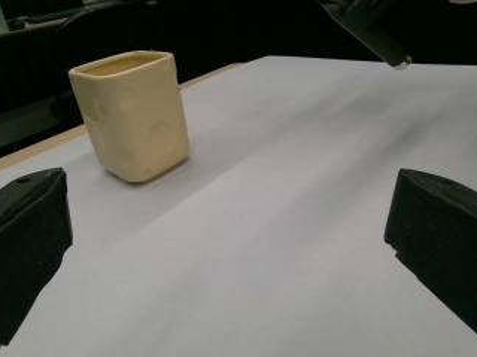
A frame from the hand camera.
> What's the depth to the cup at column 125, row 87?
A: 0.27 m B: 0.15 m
A
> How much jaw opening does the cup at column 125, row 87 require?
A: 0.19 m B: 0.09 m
B
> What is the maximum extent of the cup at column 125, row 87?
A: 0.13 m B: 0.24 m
A
